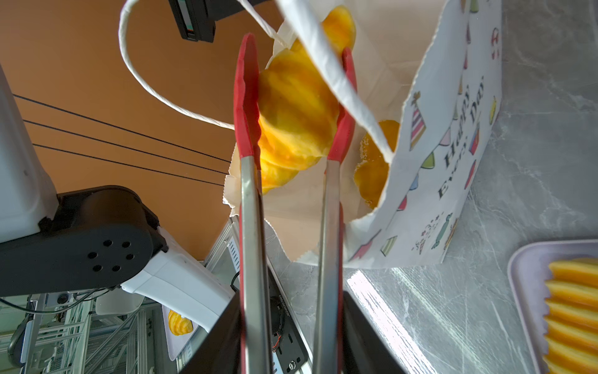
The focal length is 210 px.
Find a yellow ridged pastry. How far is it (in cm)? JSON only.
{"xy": [179, 325], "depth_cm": 68.9}
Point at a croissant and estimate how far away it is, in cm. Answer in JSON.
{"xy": [297, 104], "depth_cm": 11.1}
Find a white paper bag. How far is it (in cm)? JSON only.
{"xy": [430, 51], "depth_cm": 8.9}
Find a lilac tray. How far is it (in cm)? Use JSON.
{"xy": [532, 257], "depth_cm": 22.7}
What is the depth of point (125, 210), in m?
0.202
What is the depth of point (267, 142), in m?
0.122
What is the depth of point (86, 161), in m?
0.404
